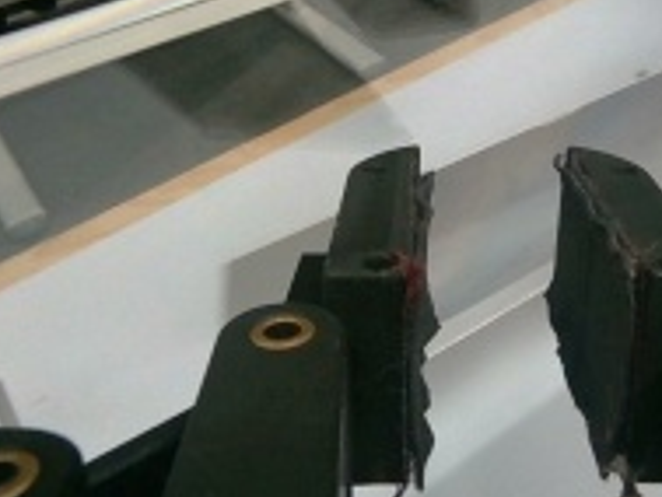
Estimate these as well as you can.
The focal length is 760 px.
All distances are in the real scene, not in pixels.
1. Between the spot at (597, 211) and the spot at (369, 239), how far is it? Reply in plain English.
It's about 27 mm.
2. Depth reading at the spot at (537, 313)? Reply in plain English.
Depth: 319 mm.
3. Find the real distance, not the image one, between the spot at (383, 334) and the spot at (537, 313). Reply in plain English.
Around 257 mm, point to point.
